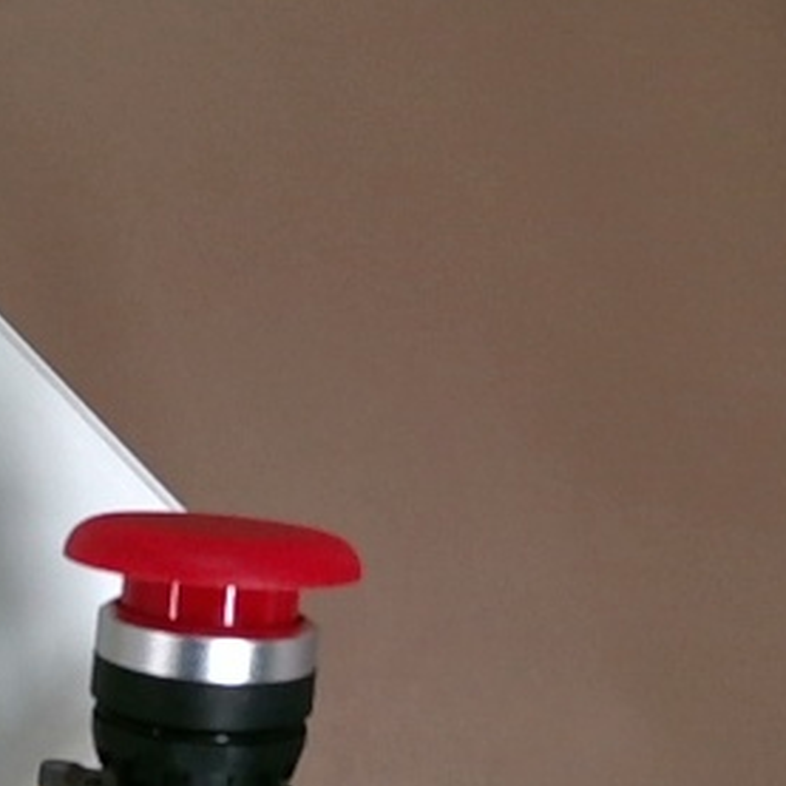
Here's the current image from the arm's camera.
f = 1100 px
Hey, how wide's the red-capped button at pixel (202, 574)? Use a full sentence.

The physical width of the red-capped button at pixel (202, 574) comes out to 1.6cm.

